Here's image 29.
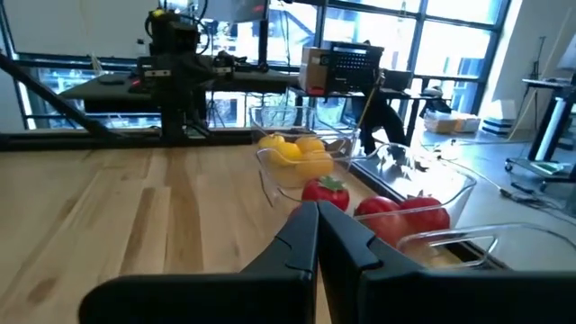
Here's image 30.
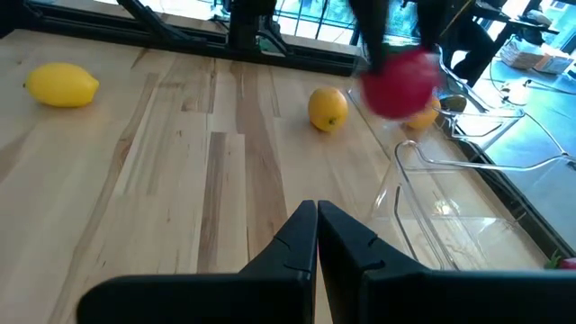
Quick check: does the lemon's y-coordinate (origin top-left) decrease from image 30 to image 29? No.
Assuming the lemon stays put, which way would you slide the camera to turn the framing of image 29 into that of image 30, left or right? Right.
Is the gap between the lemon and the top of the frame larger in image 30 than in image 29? No.
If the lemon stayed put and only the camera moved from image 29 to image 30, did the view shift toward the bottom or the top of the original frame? The bottom.
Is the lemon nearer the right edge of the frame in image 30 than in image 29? No.
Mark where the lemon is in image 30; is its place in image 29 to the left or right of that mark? Right.
